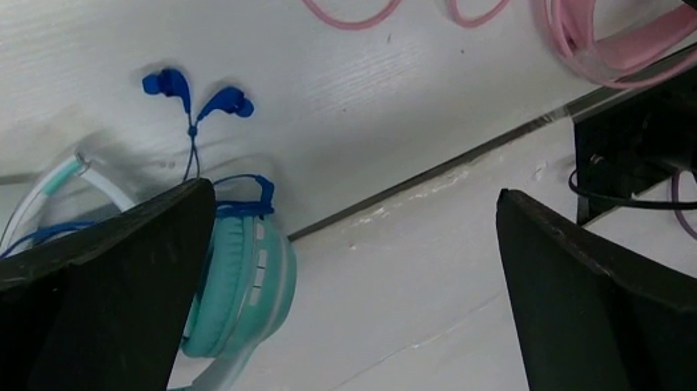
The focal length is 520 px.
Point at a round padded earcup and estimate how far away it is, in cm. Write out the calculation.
Position in the image: (224, 287)
Opposite edges: (204, 357), (241, 218)
Size in pixels = sqrt((241 - 204)^2 + (357 - 218)^2) = 144 px
Actual size ≈ 7.9 cm
Depth = focal length * actual size / size in pixels = 520 * 7.9 / 144 = 28.5 cm
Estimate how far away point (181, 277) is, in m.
0.126
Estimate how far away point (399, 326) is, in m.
0.440
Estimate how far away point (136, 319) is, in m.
0.103
